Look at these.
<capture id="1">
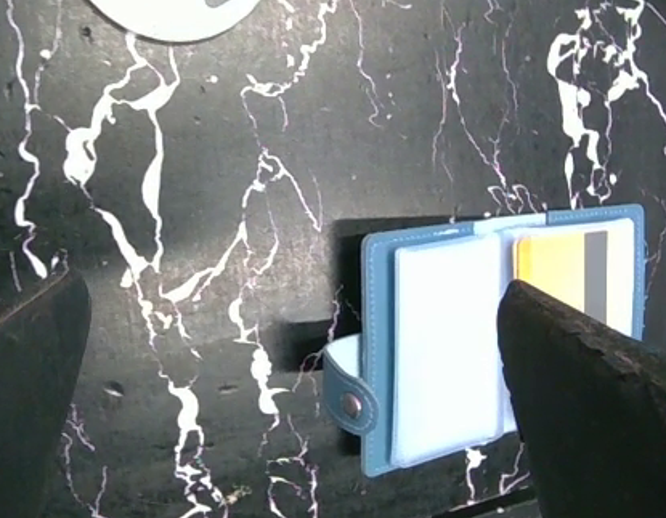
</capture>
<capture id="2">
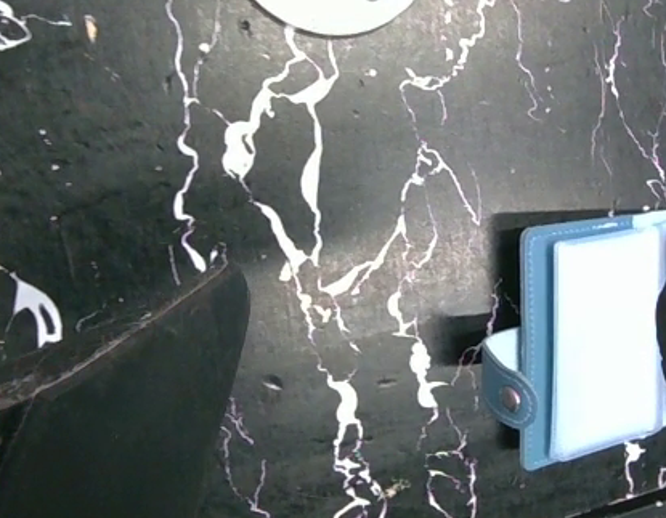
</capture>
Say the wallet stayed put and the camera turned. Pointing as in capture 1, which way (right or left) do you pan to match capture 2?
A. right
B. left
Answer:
B
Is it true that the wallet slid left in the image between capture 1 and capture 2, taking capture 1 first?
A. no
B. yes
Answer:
A
